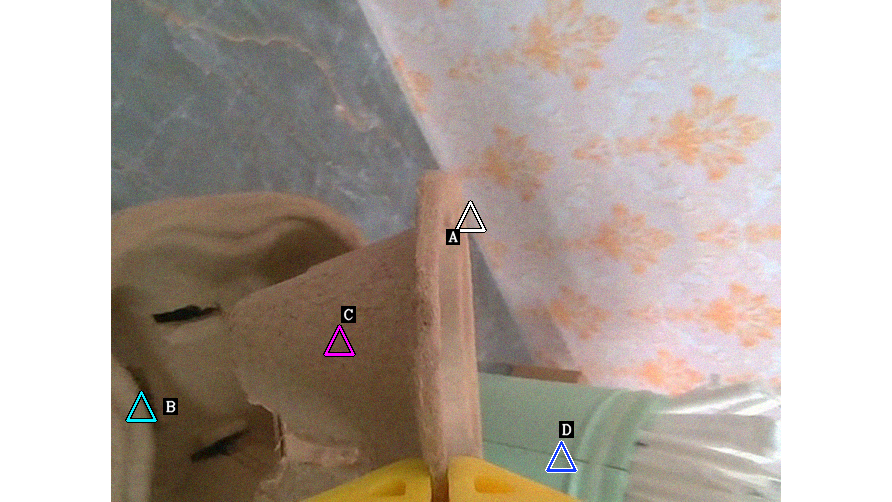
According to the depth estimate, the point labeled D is 231 millimetres from the camera.
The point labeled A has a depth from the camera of 435 millimetres.
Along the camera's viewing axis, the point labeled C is 112 millimetres out.
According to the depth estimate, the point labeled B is 128 millimetres from the camera.
